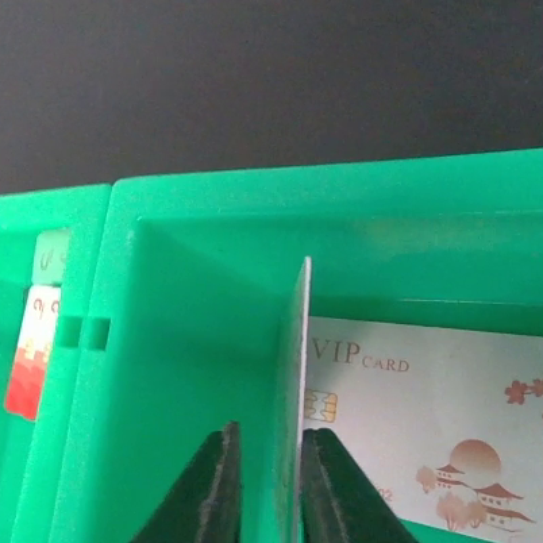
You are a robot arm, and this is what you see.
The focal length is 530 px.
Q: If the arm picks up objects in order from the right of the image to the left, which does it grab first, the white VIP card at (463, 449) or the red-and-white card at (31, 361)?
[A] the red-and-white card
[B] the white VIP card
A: [B]
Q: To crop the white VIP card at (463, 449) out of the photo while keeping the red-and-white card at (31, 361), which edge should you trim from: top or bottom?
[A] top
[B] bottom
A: [B]
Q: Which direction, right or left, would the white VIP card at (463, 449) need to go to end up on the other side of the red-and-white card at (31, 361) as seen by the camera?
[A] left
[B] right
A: [A]
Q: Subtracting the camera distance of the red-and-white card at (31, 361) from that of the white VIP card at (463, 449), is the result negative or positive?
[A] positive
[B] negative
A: [B]
